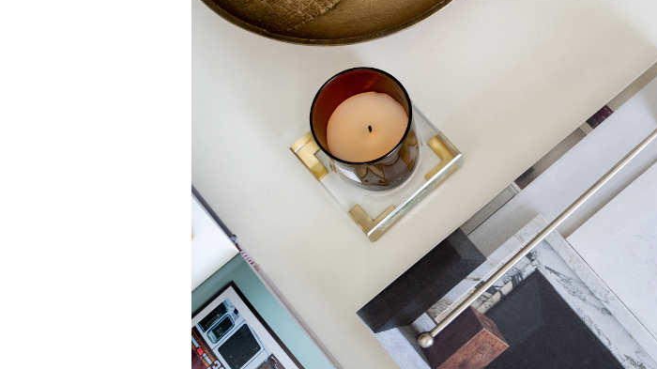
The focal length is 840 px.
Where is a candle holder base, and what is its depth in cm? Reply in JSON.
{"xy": [392, 198], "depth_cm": 68.1}
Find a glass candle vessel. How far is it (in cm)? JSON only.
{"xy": [366, 127], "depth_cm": 63.3}
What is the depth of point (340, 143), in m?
0.638
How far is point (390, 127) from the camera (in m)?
0.631
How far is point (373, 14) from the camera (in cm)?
66.5
